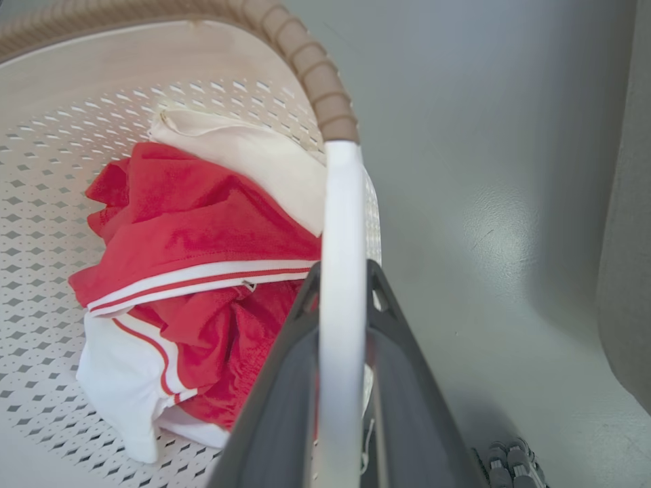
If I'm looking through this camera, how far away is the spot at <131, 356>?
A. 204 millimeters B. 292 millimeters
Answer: A. 204 millimeters
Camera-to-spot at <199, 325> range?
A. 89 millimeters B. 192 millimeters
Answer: B. 192 millimeters
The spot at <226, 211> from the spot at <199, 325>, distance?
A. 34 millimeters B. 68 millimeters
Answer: B. 68 millimeters
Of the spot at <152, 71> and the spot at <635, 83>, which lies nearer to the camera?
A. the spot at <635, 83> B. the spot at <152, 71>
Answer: B. the spot at <152, 71>
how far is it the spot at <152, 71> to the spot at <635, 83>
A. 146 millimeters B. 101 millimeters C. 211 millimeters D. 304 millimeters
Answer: D. 304 millimeters
